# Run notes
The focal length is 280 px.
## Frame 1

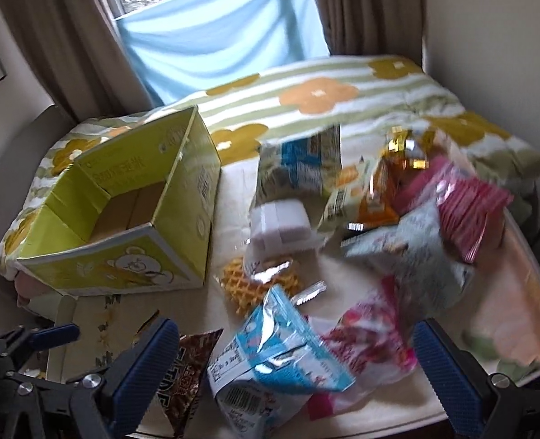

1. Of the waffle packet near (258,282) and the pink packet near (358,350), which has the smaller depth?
The pink packet.
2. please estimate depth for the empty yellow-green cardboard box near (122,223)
About 45.7 centimeters.
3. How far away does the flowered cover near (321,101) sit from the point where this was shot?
About 90.8 centimeters.
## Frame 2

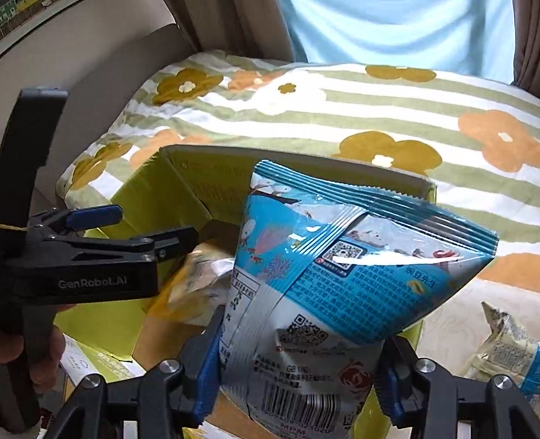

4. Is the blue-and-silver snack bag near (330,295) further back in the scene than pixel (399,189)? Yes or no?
No.
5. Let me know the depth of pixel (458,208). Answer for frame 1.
About 24.3 centimeters.
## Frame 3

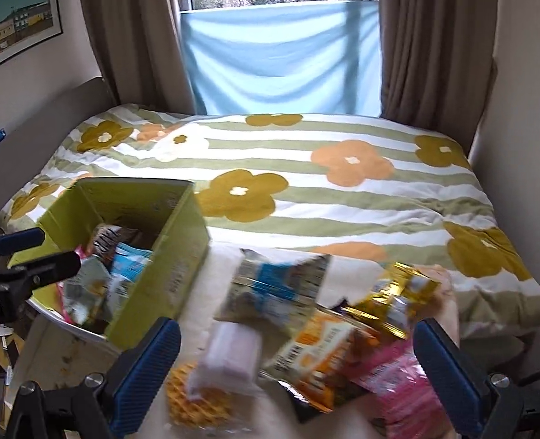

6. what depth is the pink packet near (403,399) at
About 20.8 centimeters.
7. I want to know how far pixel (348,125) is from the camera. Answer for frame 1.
About 79.4 centimeters.
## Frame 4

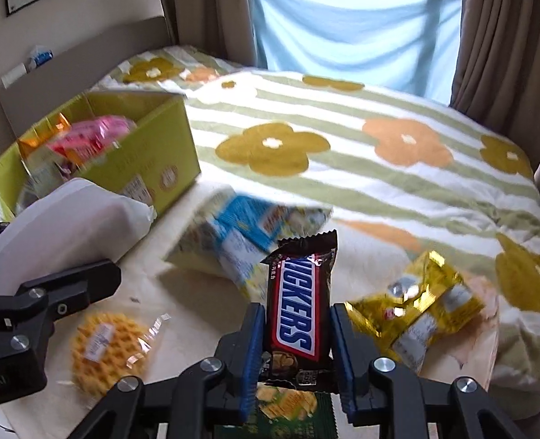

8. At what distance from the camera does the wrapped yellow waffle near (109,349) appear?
About 19.1 centimeters.
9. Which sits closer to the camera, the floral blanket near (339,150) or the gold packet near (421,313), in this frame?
The gold packet.
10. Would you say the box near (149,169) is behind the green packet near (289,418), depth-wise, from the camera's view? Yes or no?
Yes.
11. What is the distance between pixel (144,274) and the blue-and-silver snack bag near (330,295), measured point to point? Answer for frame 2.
About 8.4 centimeters.
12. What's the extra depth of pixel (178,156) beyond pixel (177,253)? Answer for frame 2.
About 14.5 centimeters.
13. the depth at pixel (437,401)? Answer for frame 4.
About 5.6 centimeters.
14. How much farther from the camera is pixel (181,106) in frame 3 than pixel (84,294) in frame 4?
144.8 centimeters.
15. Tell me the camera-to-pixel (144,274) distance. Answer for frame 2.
About 11.6 centimeters.
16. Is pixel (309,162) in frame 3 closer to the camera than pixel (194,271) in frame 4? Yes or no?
No.
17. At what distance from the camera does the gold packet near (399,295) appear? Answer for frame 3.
About 31.0 centimeters.
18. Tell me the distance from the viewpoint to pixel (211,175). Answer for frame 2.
About 30.7 centimeters.
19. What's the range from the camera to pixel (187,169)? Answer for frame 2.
About 32.1 centimeters.
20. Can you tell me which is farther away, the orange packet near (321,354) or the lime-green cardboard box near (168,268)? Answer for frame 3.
The lime-green cardboard box.
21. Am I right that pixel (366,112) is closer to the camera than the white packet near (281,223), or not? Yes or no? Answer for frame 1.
No.
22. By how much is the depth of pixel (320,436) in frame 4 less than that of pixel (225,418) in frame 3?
9.2 centimeters.
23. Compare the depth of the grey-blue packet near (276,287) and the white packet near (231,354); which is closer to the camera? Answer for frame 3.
The white packet.
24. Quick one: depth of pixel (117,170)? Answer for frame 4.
About 23.8 centimeters.
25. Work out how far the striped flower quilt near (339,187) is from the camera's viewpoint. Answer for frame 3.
About 83.7 centimeters.
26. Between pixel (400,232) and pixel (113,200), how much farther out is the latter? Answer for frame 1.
About 28.5 centimeters.
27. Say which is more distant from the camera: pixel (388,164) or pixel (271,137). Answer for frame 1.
Pixel (271,137).
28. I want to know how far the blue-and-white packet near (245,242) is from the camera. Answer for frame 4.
About 23.2 centimeters.
